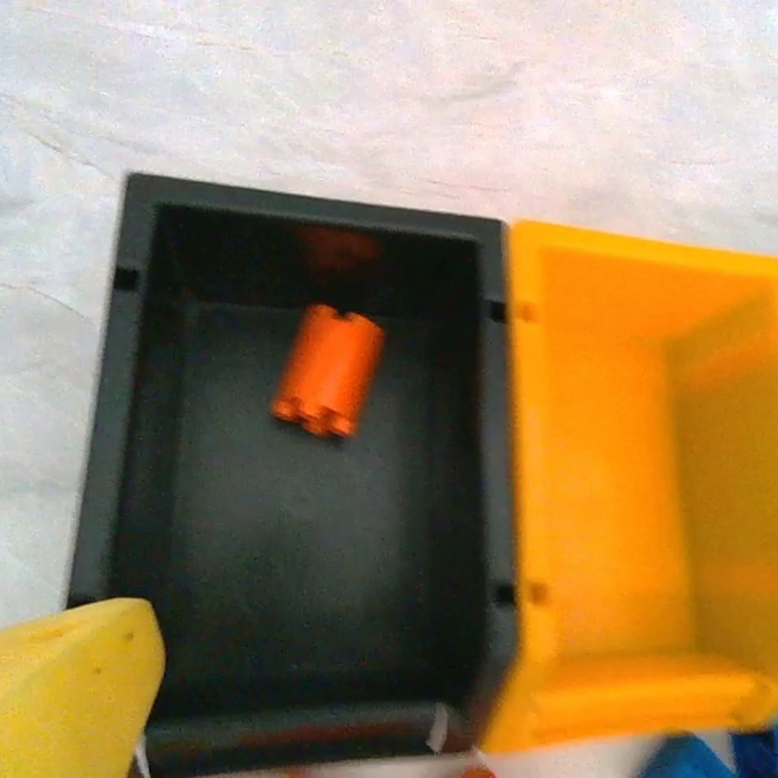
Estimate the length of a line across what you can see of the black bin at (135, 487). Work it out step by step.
Actual size ≈ 11.8 cm
Edge pixels: (88, 468), (514, 523)
Size in pixels = √((514 - 88)² + (523 - 468)²) = 430 px
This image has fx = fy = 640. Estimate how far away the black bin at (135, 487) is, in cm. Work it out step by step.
Distance = focal length × actual size / size in pixels = 640 × 11.8 / 430 = 17.6 cm
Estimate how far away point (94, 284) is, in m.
0.252
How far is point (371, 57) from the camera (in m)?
0.314
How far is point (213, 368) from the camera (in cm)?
25.4
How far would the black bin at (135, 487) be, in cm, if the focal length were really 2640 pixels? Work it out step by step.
Distance = focal length × actual size / size in pixels = 2640 × 11.8 / 430 = 72.4 cm
